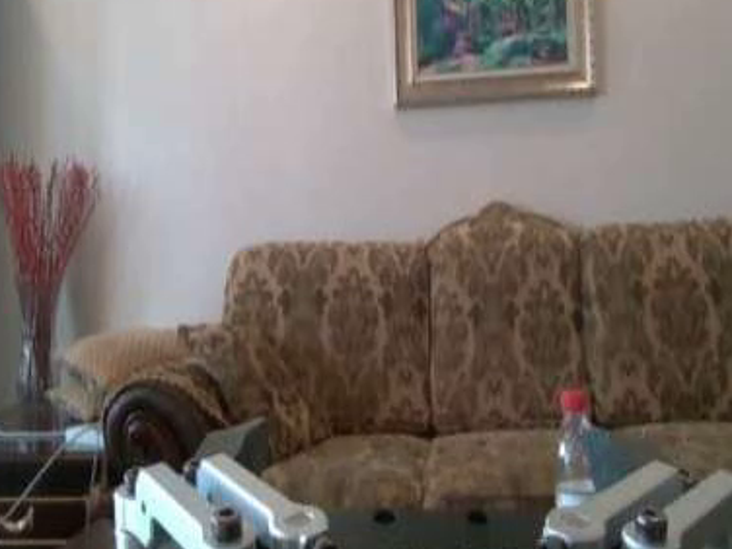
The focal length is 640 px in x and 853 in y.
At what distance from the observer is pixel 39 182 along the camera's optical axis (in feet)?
8.64

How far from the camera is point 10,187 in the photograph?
2550mm

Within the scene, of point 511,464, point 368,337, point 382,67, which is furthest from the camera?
point 382,67

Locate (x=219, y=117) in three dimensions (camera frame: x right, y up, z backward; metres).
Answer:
(-0.621, 0.500, -2.674)

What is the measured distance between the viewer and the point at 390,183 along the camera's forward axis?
2.59 metres

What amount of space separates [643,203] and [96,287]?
2.27 meters

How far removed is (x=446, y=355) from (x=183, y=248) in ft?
3.90

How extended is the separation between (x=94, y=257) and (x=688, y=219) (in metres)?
2.43

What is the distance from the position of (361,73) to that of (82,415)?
1419 mm

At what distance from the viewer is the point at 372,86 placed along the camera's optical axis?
259.5 cm

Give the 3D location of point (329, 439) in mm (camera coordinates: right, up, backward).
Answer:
(-117, -396, -2082)

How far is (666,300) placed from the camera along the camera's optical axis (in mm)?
2096

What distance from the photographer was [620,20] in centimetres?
246.5

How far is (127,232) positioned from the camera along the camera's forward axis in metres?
2.72

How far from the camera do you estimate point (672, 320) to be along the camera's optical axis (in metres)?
2.08

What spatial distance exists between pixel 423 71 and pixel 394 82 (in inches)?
4.91

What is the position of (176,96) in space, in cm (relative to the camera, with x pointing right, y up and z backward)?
(-81.0, 57.3, -270.0)

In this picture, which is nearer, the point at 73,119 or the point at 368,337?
the point at 368,337

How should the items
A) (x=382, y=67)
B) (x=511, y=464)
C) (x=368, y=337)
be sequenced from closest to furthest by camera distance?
1. (x=511, y=464)
2. (x=368, y=337)
3. (x=382, y=67)

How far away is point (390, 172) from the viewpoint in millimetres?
2587

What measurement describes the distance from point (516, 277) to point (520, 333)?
0.15 metres

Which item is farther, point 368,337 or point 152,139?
point 152,139
